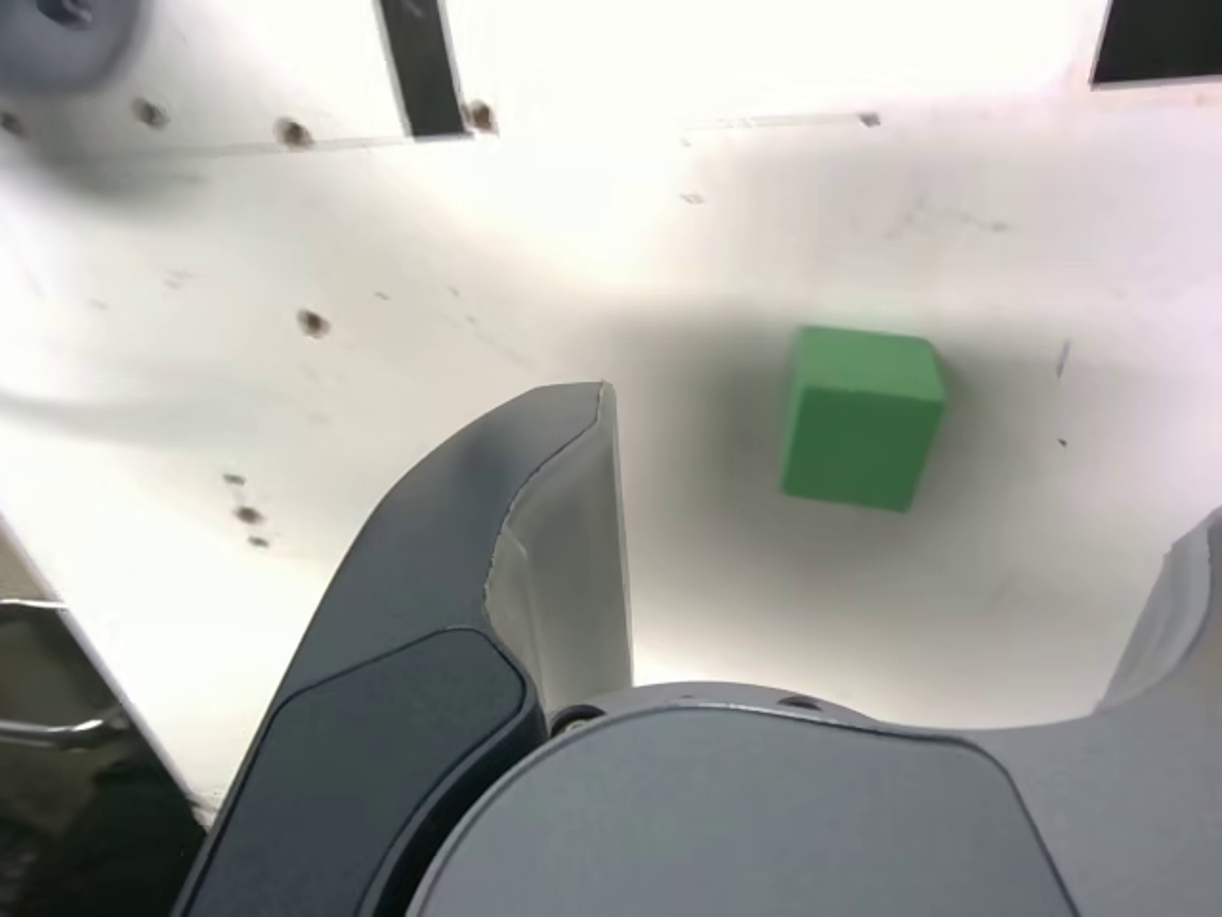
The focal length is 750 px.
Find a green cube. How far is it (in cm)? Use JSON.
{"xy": [860, 413], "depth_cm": 20.8}
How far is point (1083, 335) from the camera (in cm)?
22.2
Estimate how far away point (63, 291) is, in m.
0.290
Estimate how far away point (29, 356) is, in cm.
31.4
